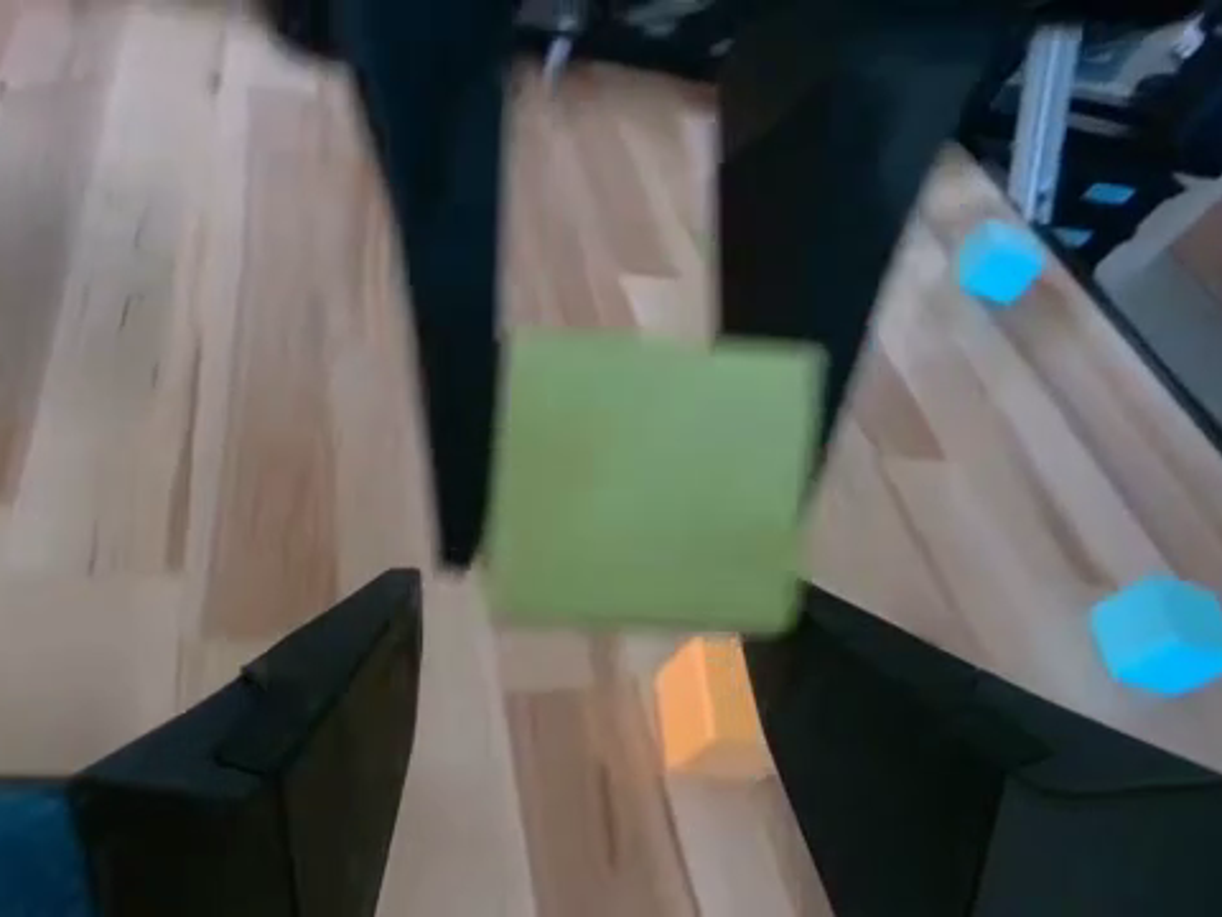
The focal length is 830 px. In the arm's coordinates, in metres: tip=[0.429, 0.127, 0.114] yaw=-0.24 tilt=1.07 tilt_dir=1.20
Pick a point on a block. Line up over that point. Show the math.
Block: at (653, 485)
Spot straight below the gripper: (593, 609)
Gap right in the picture ≈ -0.004 m
Gap up in the picture ≈ -0.004 m
Picture right, in the arm's axes = (cos(yaw), sin(yaw)) = (cos(-0.24), sin(-0.24)) = (0.971, -0.238)
Picture up, in the arm's axes = (-sin(yaw), cos(yaw)) = (0.238, 0.971)
Move = gap right × picture right + gap up × picture up = -0.004 × (0.971, -0.238) + (-0.004) × (0.238, 0.971) = (-0.005, -0.003) m
New position = tip + move = (0.429, 0.127) + (-0.005, -0.003) = (0.424, 0.124) m
Distance to move = √((-0.005)² + (-0.003)²) = 0.006 m
Lined up before moving (within 0.02 m)? 0.006 < 0.02, so yes
